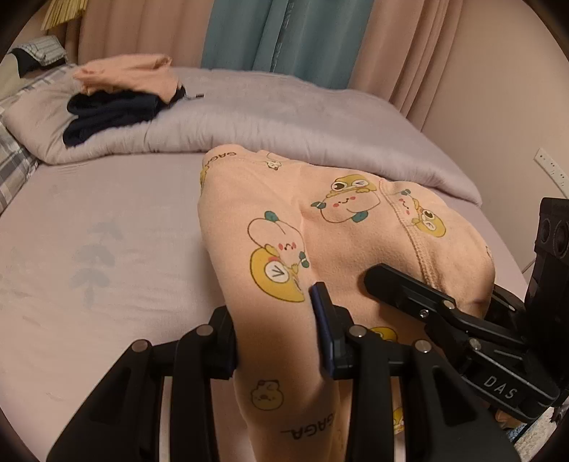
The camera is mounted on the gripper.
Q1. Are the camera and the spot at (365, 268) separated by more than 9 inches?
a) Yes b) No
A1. b) No

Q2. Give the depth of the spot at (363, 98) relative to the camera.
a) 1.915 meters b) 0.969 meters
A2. b) 0.969 meters

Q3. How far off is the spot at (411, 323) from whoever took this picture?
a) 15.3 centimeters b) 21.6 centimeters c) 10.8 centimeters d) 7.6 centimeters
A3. c) 10.8 centimeters

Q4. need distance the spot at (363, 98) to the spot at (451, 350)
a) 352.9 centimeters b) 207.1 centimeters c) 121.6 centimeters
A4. c) 121.6 centimeters

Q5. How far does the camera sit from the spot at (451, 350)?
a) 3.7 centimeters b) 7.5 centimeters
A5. b) 7.5 centimeters

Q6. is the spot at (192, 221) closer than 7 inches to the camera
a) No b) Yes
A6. a) No

